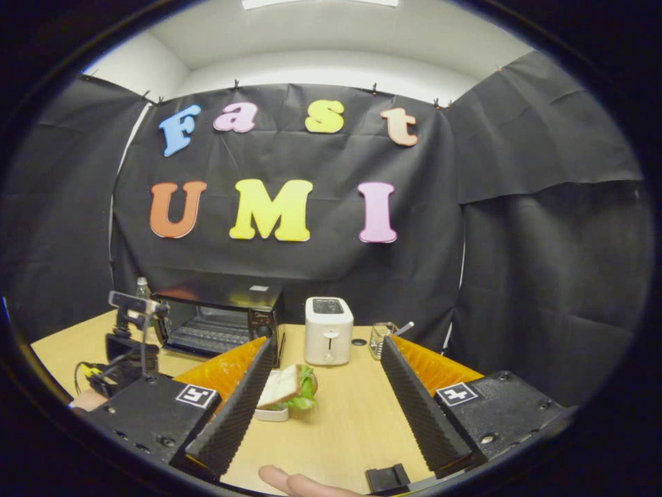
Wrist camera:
**Question:** I want to know how far the spot at 223,225 is from the camera.
1. 16.7 inches
2. 35.2 inches
**Answer:** 2

**Question:** Measure the spot at 323,274 to the spot at 223,225, straight line.
1. 84.7 inches
2. 41.1 inches
3. 20.0 inches
**Answer:** 3

**Question:** From the viewpoint of this shot, is the spot at 196,140 under 70 inches away?
1. Yes
2. No
**Answer:** 1

**Question:** how far away is the spot at 182,212 from the camera in this shot
1. 59.2 inches
2. 19.4 inches
3. 33.9 inches
**Answer:** 3

